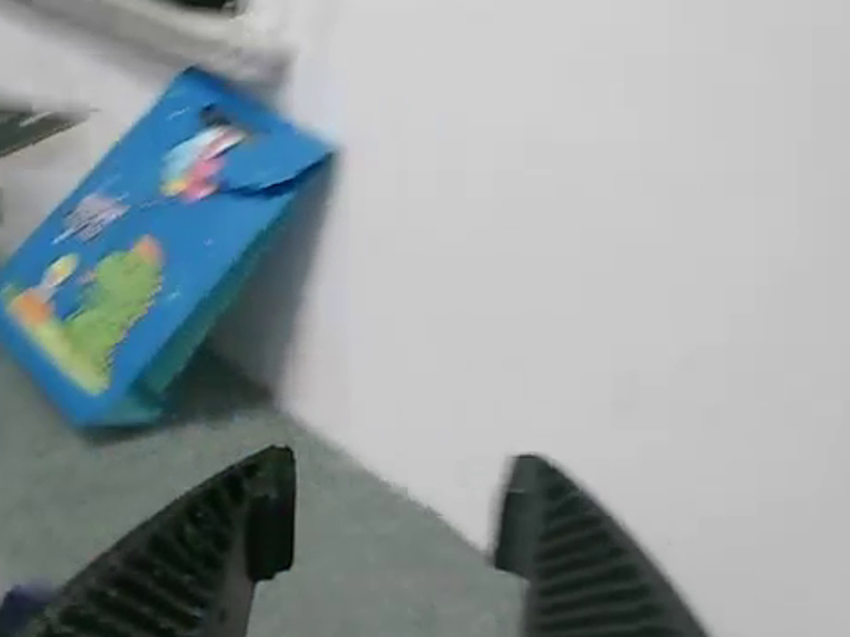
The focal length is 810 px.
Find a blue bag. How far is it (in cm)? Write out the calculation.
Pixel: (107, 300)
Opposite edges: (41, 385), (282, 119)
Span in the image = √((282 − 41)² + (385 − 119)²) = 359 px
Actual span ≈ 29.3 cm
Distance = focal length × actual span ÷ span in the image = 810 × 29.3 ÷ 359 = 66.1 cm
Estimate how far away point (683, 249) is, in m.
0.47
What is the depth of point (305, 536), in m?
0.53
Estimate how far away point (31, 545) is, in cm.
47.7
